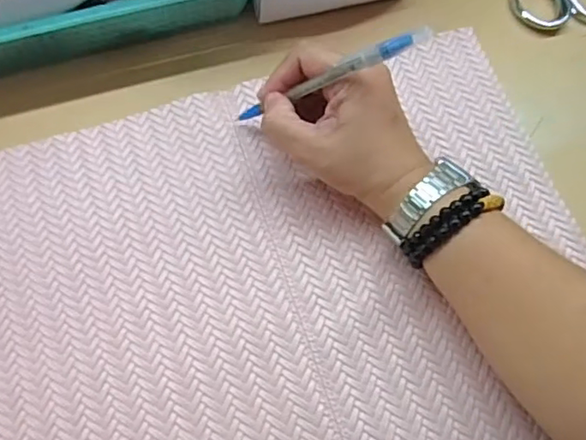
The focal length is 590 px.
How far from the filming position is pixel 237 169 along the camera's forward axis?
1.317 feet

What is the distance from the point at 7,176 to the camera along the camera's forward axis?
39.1 cm

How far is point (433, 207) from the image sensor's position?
1.113 ft

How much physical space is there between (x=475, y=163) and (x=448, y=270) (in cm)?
10.6

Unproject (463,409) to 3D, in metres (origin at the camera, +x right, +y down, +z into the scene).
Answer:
(0.101, 0.113, 0.349)

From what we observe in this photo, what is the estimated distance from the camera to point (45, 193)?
1.274 feet

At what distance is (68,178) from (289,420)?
8.47 inches

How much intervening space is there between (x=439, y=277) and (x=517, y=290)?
0.047m

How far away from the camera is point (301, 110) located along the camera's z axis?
37.6 cm

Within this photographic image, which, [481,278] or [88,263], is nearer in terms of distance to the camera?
[481,278]

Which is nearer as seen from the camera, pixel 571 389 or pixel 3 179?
pixel 571 389

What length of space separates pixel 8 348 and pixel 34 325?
0.79 inches

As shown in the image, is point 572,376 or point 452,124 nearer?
point 572,376

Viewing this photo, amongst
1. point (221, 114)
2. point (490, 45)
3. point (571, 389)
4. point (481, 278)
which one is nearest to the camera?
point (571, 389)

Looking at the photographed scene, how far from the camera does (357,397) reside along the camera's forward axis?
1.148ft

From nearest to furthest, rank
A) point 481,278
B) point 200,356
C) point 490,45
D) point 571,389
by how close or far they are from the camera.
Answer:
point 571,389
point 481,278
point 200,356
point 490,45

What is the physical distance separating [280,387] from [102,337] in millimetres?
114

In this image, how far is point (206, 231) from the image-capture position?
1.268 ft

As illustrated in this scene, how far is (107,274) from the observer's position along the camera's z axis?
37.3 centimetres

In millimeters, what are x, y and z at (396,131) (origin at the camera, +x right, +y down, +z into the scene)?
(62, -53, 357)

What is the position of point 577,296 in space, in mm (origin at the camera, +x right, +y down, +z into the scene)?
(141, 38, 296)

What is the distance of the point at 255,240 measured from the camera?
1.260 feet

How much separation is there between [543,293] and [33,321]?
29.6 centimetres
